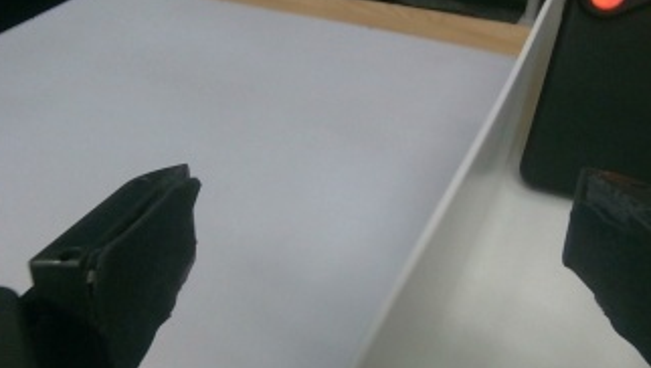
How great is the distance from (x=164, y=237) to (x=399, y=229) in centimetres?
19.4

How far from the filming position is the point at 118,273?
0.223 ft

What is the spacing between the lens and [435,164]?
293mm

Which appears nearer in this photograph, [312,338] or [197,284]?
[312,338]

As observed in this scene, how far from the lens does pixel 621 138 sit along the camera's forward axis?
9.27 inches

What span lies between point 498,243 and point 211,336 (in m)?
0.16

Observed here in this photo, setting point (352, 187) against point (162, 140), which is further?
point (162, 140)

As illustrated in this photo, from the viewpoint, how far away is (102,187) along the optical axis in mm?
312

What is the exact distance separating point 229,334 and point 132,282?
16.8 cm

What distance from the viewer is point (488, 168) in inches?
8.13

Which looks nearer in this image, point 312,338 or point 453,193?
point 453,193

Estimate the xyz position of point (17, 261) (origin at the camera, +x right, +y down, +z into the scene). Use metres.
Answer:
(-0.189, 0.048, 0.274)

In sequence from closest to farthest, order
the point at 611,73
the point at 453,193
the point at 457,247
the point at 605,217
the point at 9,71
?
1. the point at 605,217
2. the point at 453,193
3. the point at 457,247
4. the point at 611,73
5. the point at 9,71

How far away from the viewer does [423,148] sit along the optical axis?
0.30 metres

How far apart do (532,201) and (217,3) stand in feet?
1.38

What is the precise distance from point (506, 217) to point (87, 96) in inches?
14.32

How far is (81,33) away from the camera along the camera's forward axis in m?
0.49

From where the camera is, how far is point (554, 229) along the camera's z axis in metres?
0.25

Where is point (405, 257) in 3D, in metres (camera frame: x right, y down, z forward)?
(0.045, 0.041, 0.247)

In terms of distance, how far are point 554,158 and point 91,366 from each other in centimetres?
25.4

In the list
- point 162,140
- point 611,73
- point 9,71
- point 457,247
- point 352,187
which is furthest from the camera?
point 9,71

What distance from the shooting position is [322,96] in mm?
361

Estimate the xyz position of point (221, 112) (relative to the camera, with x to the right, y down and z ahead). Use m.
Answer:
(-0.085, -0.059, 0.360)
